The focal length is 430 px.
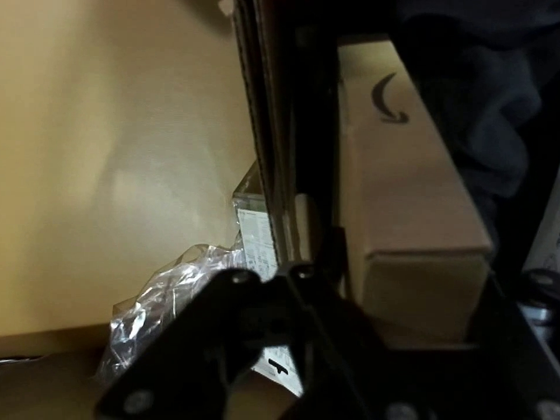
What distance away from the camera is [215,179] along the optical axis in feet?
1.346

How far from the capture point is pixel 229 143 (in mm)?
402

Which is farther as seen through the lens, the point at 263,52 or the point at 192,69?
the point at 192,69

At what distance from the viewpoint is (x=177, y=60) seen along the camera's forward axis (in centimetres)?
38.2

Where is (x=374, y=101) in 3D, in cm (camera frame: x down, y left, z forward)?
(-3.8, -3.3, 15.1)

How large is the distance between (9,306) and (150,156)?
0.217 m

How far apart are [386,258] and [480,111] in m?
0.154

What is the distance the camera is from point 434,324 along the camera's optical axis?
10.5 centimetres

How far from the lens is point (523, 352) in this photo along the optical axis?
0.084m

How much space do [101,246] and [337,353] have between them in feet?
1.280

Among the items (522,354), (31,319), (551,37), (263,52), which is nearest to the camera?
(522,354)

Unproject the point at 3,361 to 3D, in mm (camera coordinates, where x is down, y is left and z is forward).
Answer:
(162, 294, 468)

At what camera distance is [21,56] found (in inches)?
14.75

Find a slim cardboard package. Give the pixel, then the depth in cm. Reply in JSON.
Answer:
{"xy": [417, 199], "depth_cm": 10.8}

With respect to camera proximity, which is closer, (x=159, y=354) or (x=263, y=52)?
(x=159, y=354)

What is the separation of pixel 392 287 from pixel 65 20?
37.8 centimetres

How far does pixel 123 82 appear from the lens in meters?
0.385

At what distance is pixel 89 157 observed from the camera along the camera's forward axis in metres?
0.402
